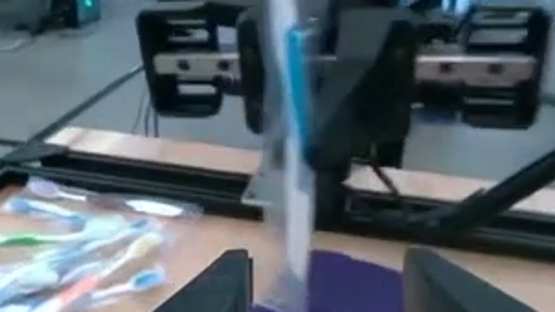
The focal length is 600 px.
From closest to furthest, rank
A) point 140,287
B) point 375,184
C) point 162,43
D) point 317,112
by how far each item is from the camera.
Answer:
point 317,112 < point 162,43 < point 140,287 < point 375,184

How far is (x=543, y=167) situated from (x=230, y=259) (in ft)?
1.75

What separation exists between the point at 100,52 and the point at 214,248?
152.96 inches

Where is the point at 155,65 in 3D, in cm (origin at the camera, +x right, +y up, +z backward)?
(-5.9, 4.3, -28.4)

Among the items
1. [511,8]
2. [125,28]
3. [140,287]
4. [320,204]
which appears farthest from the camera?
[125,28]

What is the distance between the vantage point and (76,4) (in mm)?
4631

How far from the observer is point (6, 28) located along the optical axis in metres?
4.56

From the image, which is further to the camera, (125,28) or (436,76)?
(125,28)

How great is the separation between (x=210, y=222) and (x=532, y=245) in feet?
1.08

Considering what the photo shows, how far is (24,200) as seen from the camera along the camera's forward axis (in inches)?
24.97

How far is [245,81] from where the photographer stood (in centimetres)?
26.2

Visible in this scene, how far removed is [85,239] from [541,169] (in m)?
0.44

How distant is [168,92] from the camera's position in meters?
0.30

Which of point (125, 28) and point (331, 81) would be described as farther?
point (125, 28)

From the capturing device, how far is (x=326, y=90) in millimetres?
219

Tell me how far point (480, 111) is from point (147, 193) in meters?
0.46

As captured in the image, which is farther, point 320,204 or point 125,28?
point 125,28

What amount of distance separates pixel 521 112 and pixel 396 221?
366mm

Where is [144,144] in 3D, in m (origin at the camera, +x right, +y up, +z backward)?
(-0.178, 0.016, -0.793)

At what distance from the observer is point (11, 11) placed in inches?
177.71

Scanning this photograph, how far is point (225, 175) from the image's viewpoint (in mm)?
698

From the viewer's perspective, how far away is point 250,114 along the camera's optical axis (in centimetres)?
26.7

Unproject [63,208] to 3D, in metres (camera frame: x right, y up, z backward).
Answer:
(-0.227, -0.056, -0.624)
